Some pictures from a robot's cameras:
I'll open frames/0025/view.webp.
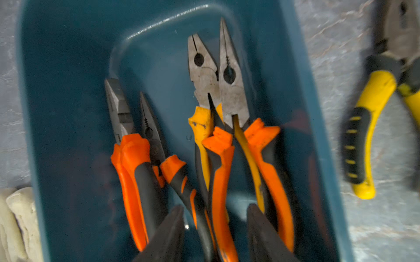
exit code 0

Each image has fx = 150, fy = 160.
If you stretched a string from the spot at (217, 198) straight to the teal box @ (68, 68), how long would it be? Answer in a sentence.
The 3D distance between the spot at (217, 198) and the teal box @ (68, 68) comes to 14.8 cm.

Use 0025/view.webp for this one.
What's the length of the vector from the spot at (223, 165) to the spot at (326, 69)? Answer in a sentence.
The spot at (223, 165) and the spot at (326, 69) sit about 11.1 cm from each other.

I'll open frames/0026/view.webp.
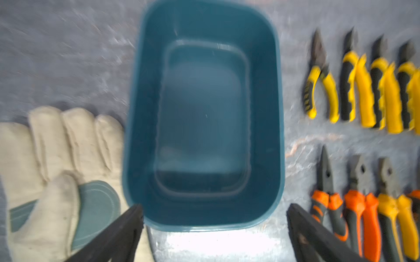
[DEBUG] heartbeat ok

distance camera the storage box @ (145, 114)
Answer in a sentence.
From the lens, the storage box @ (145, 114) is about 17.6 cm away.

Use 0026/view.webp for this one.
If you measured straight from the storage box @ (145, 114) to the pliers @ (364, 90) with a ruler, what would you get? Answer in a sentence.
Between the storage box @ (145, 114) and the pliers @ (364, 90), the distance is 36.2 cm.

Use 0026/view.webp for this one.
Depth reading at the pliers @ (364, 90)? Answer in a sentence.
Along the camera's viewing axis, the pliers @ (364, 90) are 26.2 cm out.

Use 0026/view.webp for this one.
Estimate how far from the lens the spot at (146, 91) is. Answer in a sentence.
The spot at (146, 91) lies at roughly 17.5 cm from the camera.

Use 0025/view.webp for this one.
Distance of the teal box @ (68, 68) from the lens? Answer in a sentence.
The distance between the lens and the teal box @ (68, 68) is 11.6 cm.

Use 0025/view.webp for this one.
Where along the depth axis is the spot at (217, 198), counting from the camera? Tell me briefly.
The camera depth at the spot at (217, 198) is 10.1 cm.

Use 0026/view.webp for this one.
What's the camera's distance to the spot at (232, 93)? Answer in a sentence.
The photo places the spot at (232, 93) at a depth of 23.1 cm.

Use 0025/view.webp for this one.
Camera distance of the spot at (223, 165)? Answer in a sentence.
As far as I can tell, the spot at (223, 165) is 9.9 cm from the camera.

